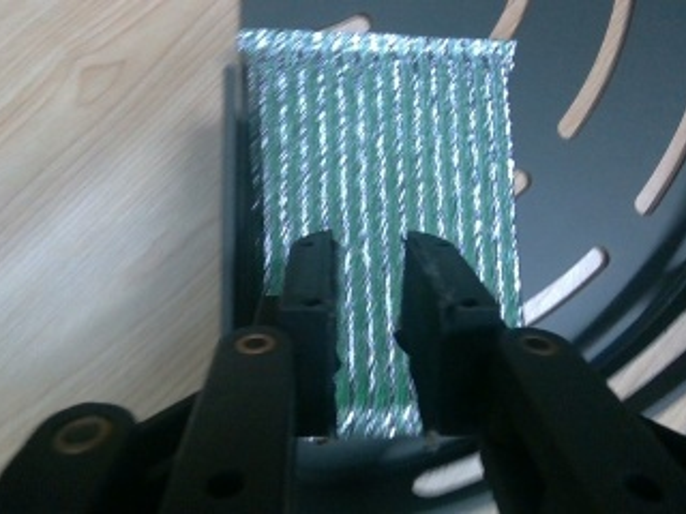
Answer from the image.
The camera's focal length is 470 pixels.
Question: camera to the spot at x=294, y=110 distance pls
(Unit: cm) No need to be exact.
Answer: Approx. 12 cm

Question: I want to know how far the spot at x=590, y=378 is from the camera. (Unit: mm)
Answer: Approx. 66 mm

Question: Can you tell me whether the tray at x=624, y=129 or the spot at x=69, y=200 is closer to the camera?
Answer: The spot at x=69, y=200

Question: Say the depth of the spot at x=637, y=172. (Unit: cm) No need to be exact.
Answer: Approx. 18 cm

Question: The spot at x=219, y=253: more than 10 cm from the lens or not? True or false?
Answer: True

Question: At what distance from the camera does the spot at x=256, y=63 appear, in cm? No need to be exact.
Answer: Approx. 12 cm

